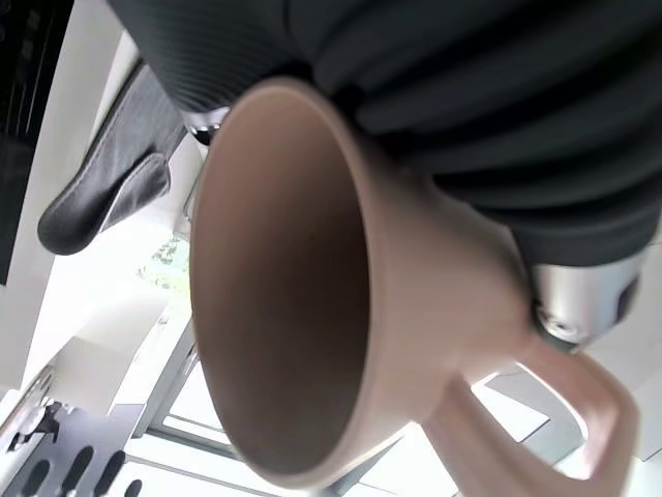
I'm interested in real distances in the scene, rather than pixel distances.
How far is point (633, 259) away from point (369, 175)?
5.4 cm

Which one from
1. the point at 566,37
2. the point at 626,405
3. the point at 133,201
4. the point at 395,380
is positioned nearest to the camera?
the point at 566,37

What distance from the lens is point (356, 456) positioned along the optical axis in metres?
0.064

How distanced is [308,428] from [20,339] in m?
0.462

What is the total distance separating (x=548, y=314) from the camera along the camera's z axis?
0.271 ft

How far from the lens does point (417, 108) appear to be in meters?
0.050

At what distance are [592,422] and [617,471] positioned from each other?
0.015 metres

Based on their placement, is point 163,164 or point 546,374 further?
point 163,164

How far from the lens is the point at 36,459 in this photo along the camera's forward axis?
81.0 cm

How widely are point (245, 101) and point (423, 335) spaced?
0.063 metres

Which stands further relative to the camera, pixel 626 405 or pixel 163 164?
pixel 163 164

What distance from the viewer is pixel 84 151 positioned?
0.953ft

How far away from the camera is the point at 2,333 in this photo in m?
0.370

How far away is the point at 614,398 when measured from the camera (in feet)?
0.294

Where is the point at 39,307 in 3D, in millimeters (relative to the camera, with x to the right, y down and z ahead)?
(-330, 41, 358)

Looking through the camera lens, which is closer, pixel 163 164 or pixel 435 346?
pixel 435 346

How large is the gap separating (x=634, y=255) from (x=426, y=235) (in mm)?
40

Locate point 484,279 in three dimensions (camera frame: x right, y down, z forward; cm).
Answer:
(3.4, 0.2, 7.3)

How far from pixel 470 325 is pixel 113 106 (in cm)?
36.3

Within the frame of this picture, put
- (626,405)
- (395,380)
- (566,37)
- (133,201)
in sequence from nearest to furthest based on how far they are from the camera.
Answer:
(566,37)
(395,380)
(626,405)
(133,201)

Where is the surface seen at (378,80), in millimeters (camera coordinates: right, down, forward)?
(7, -30, 51)

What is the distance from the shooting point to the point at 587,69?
41 mm

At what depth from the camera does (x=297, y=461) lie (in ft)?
0.253
